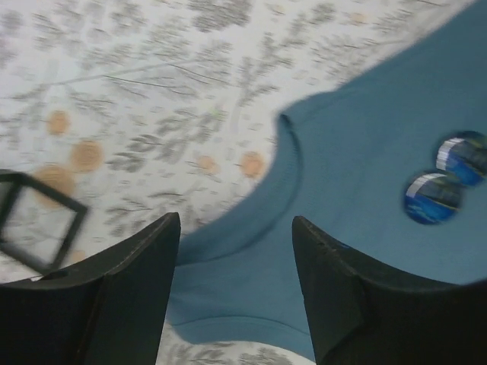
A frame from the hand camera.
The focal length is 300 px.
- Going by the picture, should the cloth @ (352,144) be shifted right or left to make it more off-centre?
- Right.
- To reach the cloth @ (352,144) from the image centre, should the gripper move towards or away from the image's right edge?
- Towards.
